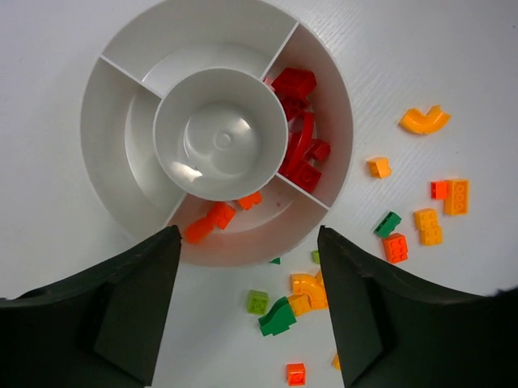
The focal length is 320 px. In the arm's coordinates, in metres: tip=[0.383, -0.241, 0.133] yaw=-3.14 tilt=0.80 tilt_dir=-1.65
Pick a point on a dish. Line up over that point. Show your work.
Dish: at (105, 105)
Where the gripper would land: (243, 211)
Error right in the image ≈ -0.081 m
Error up in the image ≈ 0.068 m
Image right, in the arm's axes = (cos(yaw), sin(yaw)) = (cos(-3.14), sin(-3.14)) = (-1.000, -0.002)
Image up, in the arm's axes = (-sin(yaw), cos(yaw)) = (0.002, -1.000)
Move = error right × image right + error up × image up = -0.081 × (-1.000, -0.002) + 0.068 × (0.002, -1.000) = (0.081, -0.068) m
Target = tip + move = (0.383, -0.241) + (0.081, -0.068) = (0.464, -0.309) m
Length of the move = √(0.081² + (-0.068)²) = 0.106 m
Lined up to begin with (within 0.02 m)? 0.106 ≥ 0.02, so no
